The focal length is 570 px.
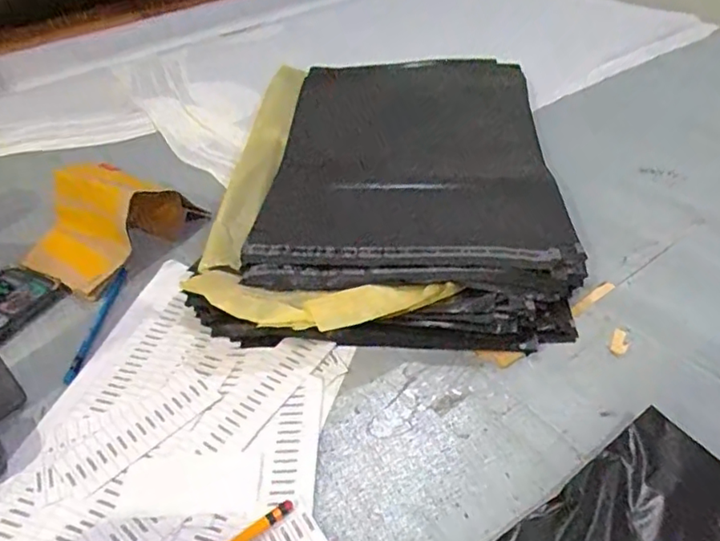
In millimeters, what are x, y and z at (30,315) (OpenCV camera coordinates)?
(-309, 42, 540)

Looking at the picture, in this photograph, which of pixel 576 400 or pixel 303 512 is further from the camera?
pixel 576 400

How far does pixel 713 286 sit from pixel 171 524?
479mm

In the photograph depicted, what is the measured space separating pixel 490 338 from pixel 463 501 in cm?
13.5

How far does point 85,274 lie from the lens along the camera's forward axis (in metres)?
0.561

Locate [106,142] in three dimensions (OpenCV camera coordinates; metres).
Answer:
(-0.380, -0.192, 0.862)

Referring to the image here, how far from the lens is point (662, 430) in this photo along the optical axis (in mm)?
387

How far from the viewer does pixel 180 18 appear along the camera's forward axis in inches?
45.69

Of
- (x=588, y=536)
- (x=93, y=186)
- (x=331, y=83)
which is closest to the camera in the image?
(x=588, y=536)

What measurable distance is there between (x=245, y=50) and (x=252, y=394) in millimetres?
886

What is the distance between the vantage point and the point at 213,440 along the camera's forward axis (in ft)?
1.374

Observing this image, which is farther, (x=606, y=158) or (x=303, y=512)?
(x=606, y=158)

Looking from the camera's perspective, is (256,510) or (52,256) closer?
(256,510)

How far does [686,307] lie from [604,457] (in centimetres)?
18.7

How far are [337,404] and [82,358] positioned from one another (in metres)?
0.231

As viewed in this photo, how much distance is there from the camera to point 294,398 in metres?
0.443

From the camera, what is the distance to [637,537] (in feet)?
1.095

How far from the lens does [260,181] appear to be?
0.649 meters

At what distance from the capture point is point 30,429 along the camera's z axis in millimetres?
446

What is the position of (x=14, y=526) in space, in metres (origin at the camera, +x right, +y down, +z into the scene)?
(-0.229, 0.170, 0.381)

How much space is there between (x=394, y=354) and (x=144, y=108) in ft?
2.099

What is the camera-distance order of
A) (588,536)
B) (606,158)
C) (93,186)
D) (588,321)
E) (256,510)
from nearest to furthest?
(588,536), (256,510), (588,321), (93,186), (606,158)

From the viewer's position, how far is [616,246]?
21.55 inches
